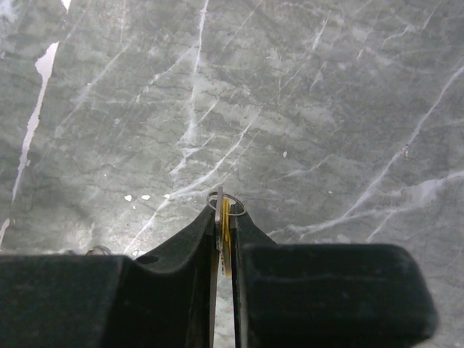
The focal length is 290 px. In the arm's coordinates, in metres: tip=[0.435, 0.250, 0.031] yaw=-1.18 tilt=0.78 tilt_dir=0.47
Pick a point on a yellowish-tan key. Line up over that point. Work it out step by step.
Yellowish-tan key: pixel (226, 217)
Spot straight below the gripper: (234, 196)
Gap right in the picture ≈ 0.001 m
Gap up in the picture ≈ 0.001 m
Picture right, in the arm's axes = (cos(yaw), sin(yaw)) = (cos(-1.18), sin(-1.18)) = (0.381, -0.925)
Picture up, in the arm's axes = (-sin(yaw), cos(yaw)) = (0.925, 0.381)
Move = gap right × picture right + gap up × picture up = 0.001 × (0.381, -0.925) + 0.001 × (0.925, 0.381) = (0.001, -0.001) m
New position = tip + move = (0.435, 0.250) + (0.001, -0.001) = (0.436, 0.249) m
Distance to move = √(0.001² + (-0.001)²) = 0.001 m
Lined up before moving (within 0.02 m)? 0.001 < 0.02, so yes
